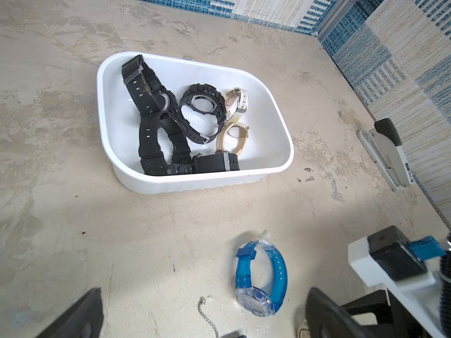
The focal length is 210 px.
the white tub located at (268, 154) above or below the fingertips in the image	above
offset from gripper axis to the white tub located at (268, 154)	right: 0.099 metres, down: 0.028 metres
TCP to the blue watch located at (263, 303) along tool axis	0.073 metres
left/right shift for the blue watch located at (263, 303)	right: 0.060 metres
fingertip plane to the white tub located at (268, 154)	0.248 metres
